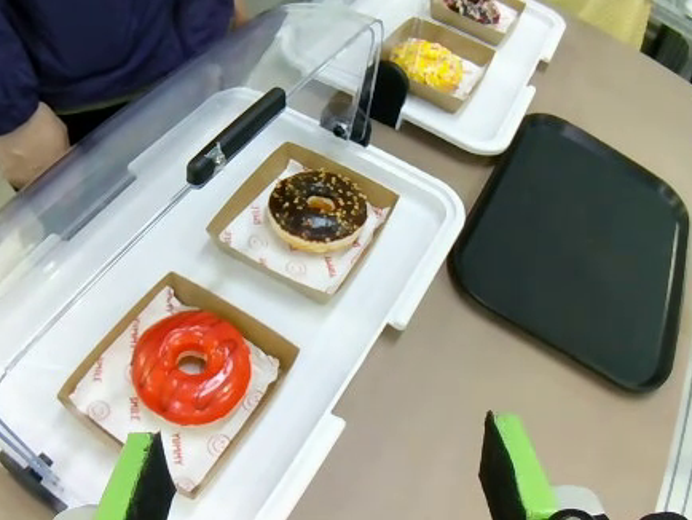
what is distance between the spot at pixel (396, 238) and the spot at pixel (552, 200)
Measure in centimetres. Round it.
22 cm

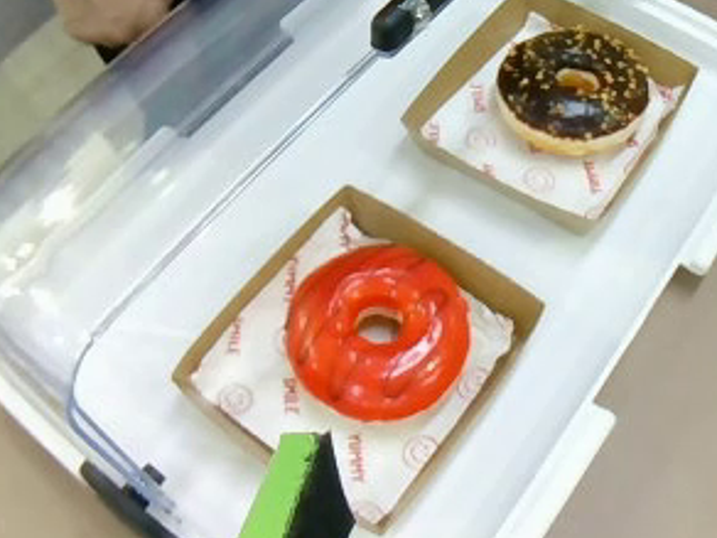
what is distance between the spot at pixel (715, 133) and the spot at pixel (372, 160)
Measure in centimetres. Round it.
22 cm

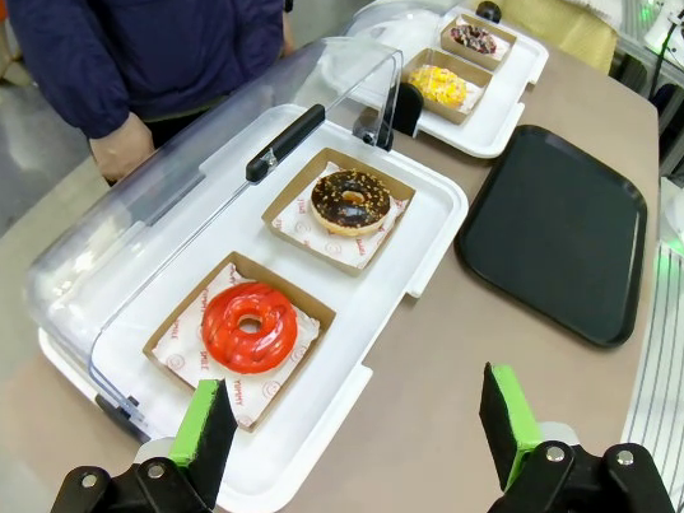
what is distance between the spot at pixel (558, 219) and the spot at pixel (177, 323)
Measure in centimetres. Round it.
52 cm

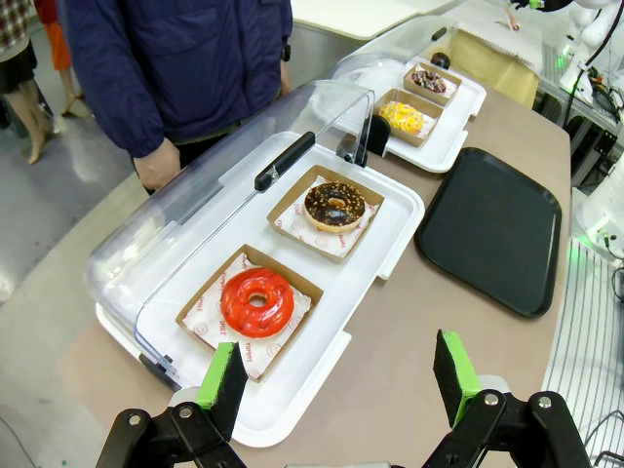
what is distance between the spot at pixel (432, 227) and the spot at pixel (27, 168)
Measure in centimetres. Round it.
240 cm

